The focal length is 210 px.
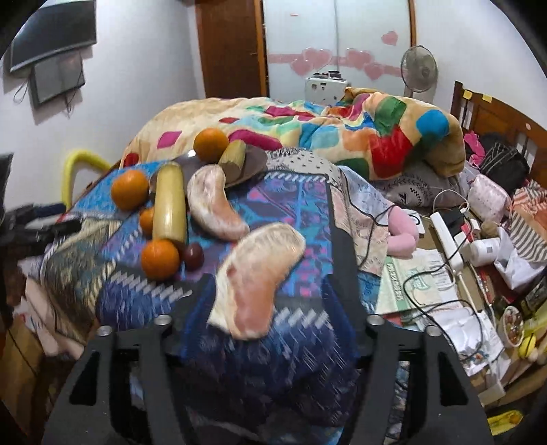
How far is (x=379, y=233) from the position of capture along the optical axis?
1.363ft

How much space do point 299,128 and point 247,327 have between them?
0.58m

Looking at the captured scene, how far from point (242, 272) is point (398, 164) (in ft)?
1.74

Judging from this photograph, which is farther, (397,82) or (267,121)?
(397,82)

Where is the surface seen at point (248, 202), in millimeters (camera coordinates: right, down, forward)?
(-24, -30, 264)

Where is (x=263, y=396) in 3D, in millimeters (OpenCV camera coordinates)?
(-3, 135, 129)

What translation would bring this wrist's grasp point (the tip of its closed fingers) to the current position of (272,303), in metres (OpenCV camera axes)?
(0.003, 0.022, 0.026)

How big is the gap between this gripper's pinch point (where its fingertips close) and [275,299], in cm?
3.8

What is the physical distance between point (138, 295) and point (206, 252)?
8.1 cm

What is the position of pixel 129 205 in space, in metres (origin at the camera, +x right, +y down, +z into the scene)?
(-0.204, -0.032, 0.264)

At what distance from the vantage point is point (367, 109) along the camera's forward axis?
640 millimetres

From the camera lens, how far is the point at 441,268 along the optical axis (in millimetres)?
361

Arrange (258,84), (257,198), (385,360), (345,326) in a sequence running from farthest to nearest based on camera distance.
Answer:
(258,84)
(257,198)
(345,326)
(385,360)

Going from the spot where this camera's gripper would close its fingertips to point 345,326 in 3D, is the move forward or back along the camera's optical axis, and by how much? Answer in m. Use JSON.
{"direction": "back", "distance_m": 0.057}

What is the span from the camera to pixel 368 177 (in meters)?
0.52

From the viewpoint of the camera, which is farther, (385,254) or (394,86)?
(394,86)

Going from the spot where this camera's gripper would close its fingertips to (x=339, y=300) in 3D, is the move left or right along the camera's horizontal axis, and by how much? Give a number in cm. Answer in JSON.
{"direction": "right", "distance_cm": 3.0}

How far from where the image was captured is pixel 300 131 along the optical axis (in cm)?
57.3

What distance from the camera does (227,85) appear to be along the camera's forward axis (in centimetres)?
227.9

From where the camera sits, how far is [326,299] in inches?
3.86

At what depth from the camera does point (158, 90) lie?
1600 millimetres

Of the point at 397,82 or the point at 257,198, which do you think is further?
the point at 397,82

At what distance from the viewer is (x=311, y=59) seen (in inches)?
59.26

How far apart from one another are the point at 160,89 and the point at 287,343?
237.4cm

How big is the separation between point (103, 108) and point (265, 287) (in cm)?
173.9

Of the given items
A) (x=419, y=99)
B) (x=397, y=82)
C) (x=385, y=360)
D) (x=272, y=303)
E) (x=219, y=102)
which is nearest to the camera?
(x=385, y=360)

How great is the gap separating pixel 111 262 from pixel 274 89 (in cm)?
213.9
